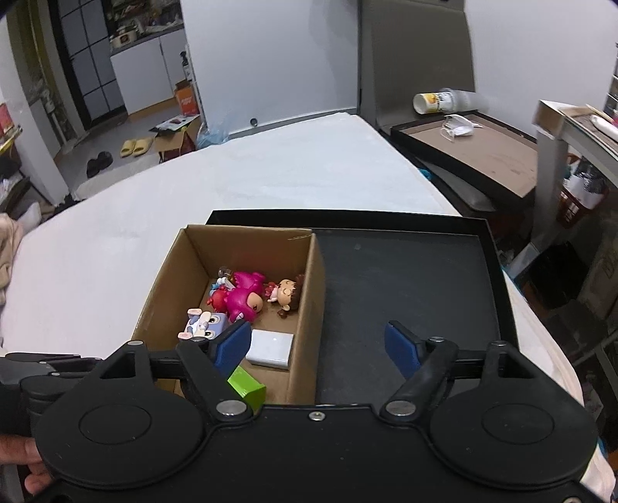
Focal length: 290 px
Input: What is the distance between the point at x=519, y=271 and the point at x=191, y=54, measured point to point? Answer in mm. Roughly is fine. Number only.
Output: 1603
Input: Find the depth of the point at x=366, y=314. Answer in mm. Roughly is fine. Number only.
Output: 329
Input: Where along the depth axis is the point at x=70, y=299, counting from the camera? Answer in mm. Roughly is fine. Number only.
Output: 361
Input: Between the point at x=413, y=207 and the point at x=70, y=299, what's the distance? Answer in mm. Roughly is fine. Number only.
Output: 610
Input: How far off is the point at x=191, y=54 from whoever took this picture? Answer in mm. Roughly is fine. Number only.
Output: 1066
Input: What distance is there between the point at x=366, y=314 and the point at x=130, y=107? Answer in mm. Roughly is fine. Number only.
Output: 2814
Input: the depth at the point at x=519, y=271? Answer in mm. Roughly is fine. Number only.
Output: 589
